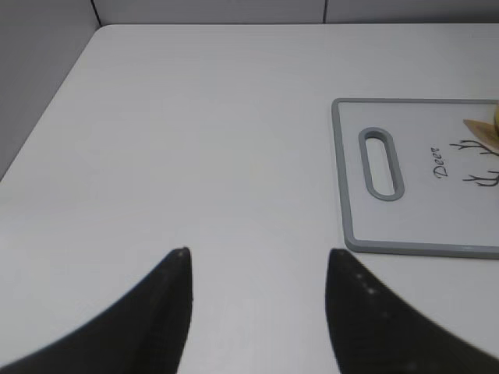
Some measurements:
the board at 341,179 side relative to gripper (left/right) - right
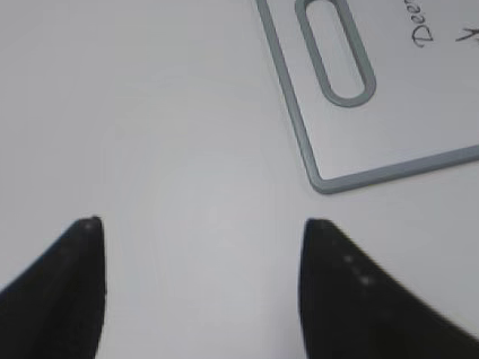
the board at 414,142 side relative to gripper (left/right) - right
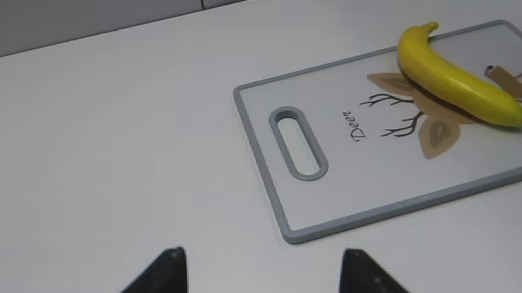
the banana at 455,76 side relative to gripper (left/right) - right
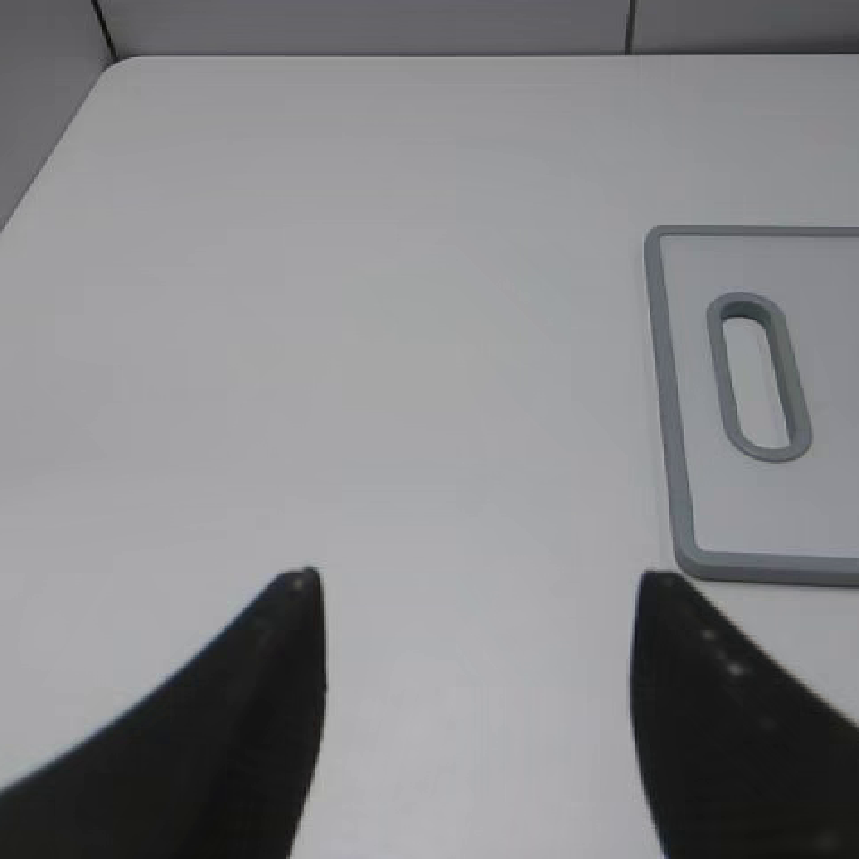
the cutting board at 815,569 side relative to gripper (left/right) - right
